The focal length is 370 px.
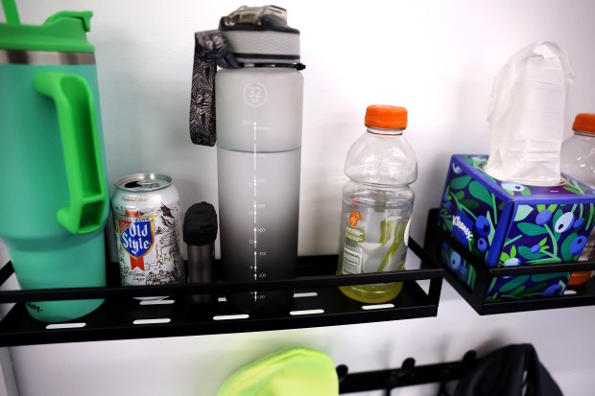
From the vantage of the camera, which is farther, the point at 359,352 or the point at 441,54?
the point at 359,352

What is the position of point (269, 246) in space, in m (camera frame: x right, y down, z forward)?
(-0.03, 0.06, 0.45)

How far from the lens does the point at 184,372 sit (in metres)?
0.62

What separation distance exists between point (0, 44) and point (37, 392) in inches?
21.4

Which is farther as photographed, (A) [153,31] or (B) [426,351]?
(B) [426,351]

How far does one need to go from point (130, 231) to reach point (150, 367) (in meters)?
0.31

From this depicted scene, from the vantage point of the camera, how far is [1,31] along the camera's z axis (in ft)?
1.05

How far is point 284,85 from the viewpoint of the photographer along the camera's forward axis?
40cm

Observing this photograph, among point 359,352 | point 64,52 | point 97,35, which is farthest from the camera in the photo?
point 359,352

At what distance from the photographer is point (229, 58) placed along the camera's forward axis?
380 millimetres

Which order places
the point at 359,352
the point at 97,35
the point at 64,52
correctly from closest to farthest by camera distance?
the point at 64,52 < the point at 97,35 < the point at 359,352

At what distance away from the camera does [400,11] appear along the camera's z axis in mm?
524

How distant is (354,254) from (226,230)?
6.6 inches

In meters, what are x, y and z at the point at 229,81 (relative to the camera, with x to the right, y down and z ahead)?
(-0.07, -0.12, 0.39)

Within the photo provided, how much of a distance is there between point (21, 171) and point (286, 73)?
274mm

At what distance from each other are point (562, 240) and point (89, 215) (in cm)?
57

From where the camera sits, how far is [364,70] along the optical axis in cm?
54

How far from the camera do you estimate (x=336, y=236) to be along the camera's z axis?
0.62 meters

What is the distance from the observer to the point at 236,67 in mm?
391

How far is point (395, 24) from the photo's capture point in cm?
53

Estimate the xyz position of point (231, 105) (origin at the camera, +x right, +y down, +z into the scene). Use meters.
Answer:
(-0.07, -0.10, 0.40)

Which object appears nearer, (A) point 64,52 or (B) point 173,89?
(A) point 64,52

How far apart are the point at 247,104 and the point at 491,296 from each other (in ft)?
1.33
